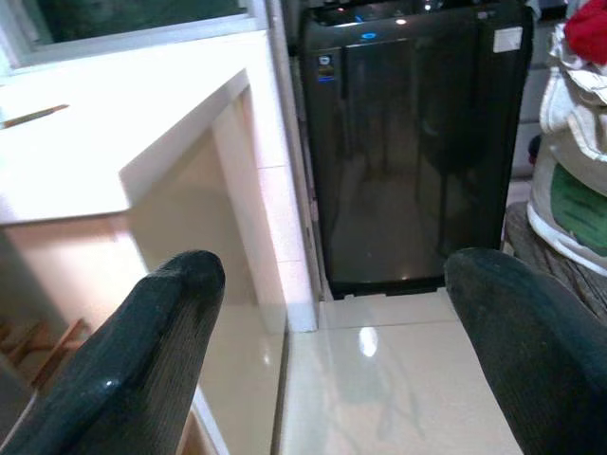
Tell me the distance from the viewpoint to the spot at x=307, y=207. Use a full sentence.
The spot at x=307, y=207 has a depth from the camera of 1012 mm.
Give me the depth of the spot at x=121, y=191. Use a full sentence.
The spot at x=121, y=191 lies at roughly 314 mm from the camera.
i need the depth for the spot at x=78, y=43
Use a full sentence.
The z-distance from the camera to the spot at x=78, y=43 is 850 mm.
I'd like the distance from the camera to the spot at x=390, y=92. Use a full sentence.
Relative to the camera, the spot at x=390, y=92 sits at a depth of 918 mm.
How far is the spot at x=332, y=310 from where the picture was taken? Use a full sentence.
Looking through the camera, the spot at x=332, y=310 is about 1116 mm away.
